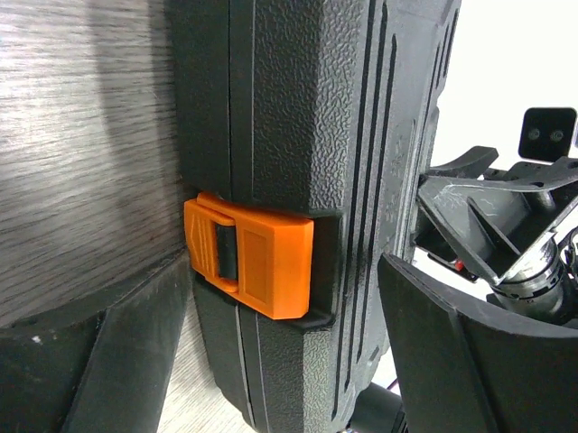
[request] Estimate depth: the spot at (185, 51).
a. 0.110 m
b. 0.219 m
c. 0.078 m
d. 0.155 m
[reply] a
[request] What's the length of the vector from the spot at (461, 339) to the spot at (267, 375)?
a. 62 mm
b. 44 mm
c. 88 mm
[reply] c
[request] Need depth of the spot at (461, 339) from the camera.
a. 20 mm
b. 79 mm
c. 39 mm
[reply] b
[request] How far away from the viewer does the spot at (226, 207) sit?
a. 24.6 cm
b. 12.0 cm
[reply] b
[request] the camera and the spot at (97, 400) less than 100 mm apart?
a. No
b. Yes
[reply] b
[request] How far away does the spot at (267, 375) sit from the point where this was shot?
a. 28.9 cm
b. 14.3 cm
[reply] b
